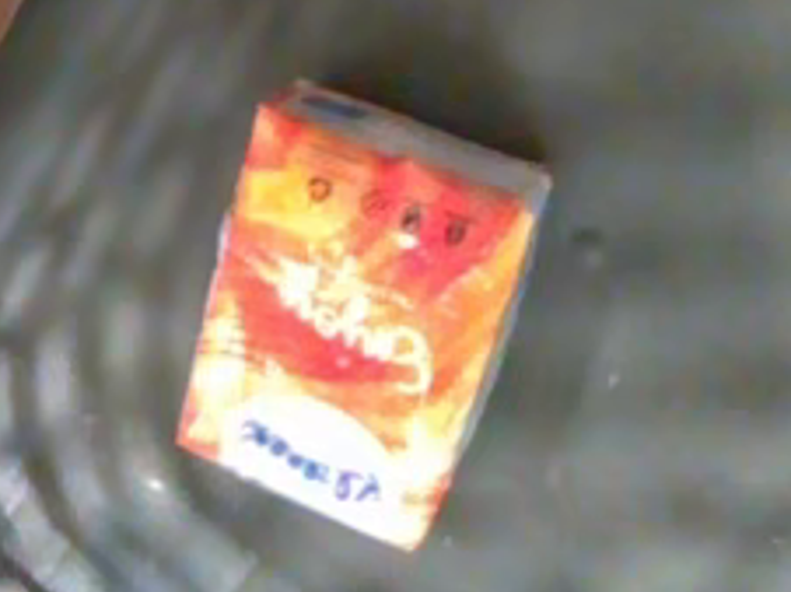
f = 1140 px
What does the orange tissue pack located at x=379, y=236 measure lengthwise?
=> around 7.5cm
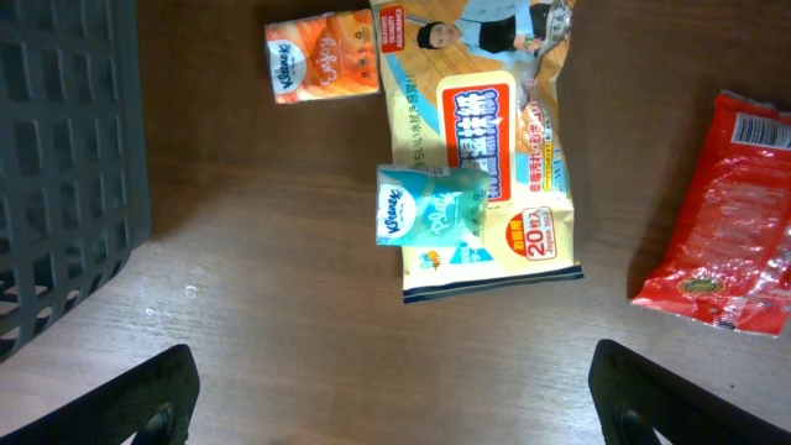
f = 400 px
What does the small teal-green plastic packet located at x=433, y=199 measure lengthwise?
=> around 7.3cm
